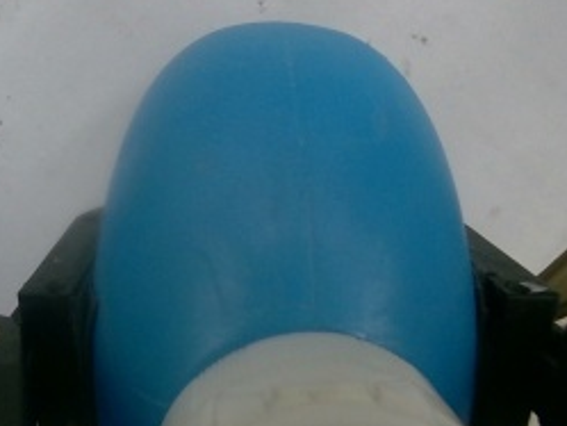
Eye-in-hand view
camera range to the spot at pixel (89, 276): 8 cm
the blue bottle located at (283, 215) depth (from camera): 8 cm
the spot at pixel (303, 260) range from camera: 7 cm
